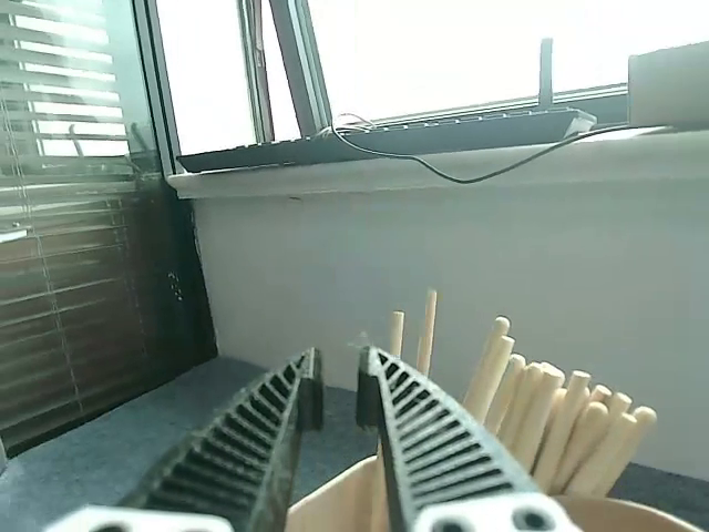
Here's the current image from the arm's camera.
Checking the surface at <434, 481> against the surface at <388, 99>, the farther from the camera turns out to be the surface at <388, 99>.
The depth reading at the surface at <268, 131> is 34.4 inches.
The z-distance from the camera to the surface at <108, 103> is 29.7 inches.
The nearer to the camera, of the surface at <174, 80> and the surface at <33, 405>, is the surface at <33, 405>.
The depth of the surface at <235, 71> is 33.3 inches.
